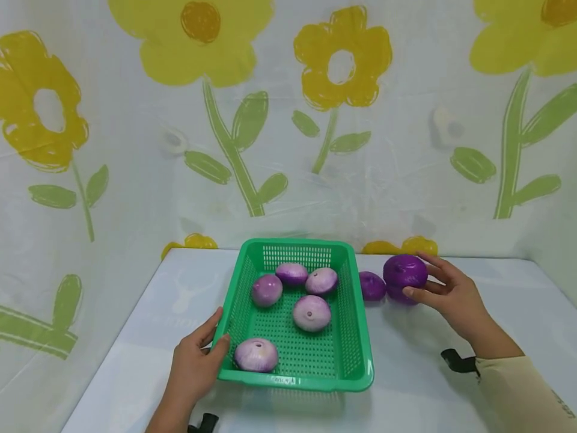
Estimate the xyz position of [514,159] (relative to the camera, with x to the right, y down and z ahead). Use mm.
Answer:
(491, -138, 636)

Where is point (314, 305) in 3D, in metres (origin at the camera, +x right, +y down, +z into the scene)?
(0.053, 0.200, 0.576)

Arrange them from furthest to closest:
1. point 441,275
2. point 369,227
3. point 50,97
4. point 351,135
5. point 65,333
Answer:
point 369,227 > point 351,135 > point 441,275 > point 65,333 > point 50,97

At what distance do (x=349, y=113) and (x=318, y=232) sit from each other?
339 mm

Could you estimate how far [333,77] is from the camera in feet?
1.79

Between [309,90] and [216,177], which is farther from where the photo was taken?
[216,177]

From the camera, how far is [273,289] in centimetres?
62.3

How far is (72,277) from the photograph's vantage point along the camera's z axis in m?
0.45

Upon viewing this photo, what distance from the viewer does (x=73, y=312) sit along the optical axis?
1.513 ft

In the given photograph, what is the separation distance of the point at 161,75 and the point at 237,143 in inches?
8.09

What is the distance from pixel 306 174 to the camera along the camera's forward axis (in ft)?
2.20

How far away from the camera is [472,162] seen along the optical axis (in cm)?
64.0

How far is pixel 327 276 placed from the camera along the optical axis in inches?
25.28

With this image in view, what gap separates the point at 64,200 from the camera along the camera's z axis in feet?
1.37

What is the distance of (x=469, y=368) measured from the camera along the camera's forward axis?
0.49 meters

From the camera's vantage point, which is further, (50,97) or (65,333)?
(65,333)

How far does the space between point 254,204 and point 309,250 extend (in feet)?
0.63

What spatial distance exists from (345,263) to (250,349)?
0.939 ft

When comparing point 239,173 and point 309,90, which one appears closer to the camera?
point 309,90

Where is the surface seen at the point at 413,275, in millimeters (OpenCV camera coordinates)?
(227, 118, 523)

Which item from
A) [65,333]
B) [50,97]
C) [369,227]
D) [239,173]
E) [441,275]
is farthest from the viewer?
[369,227]

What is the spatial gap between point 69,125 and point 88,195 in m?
0.13

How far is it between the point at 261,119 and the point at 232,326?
474 millimetres
